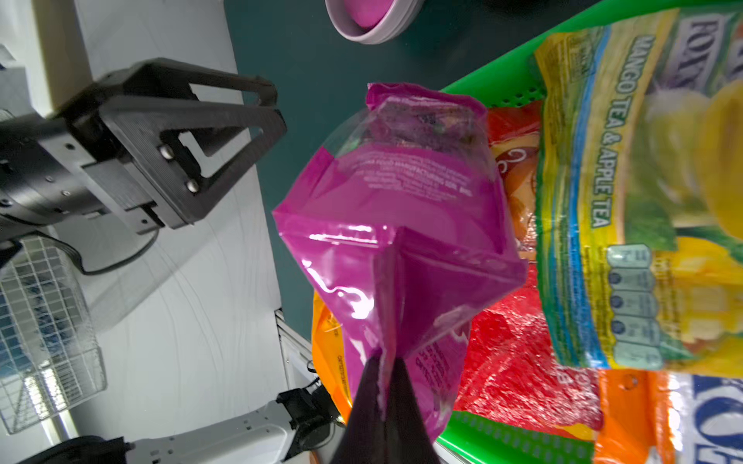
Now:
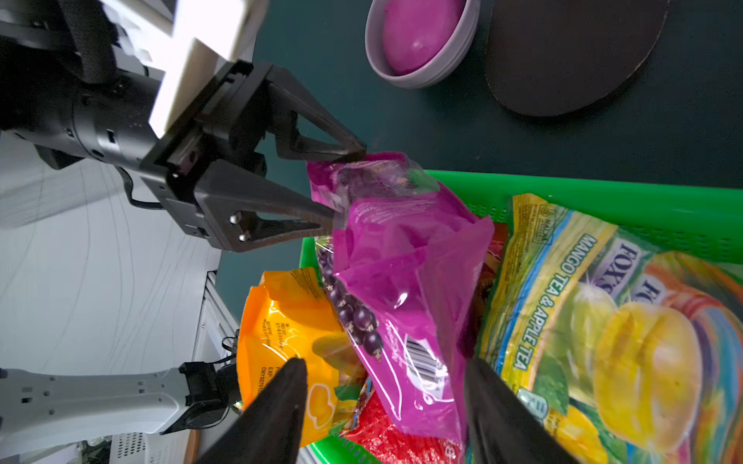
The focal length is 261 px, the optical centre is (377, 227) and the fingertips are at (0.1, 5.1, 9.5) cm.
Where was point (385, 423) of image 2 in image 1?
[480, 379]
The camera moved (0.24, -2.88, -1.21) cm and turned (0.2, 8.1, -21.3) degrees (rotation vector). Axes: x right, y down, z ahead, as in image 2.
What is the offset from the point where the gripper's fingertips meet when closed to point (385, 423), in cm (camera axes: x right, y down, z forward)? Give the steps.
In image 1: (480, 379)
Lens distortion: small, but non-square pixels can throw off triangulation
Estimated depth ≈ 19.3 cm
Right of the camera ≈ 0.6 cm
Down from the camera ≈ 13.6 cm
Offset = (right, down, depth) - fingertips = (0.6, 13.6, 19.3) - (0.1, 5.1, 9.5) = (0.5, 8.5, 9.8) cm
Is that point where the fingertips would close? no
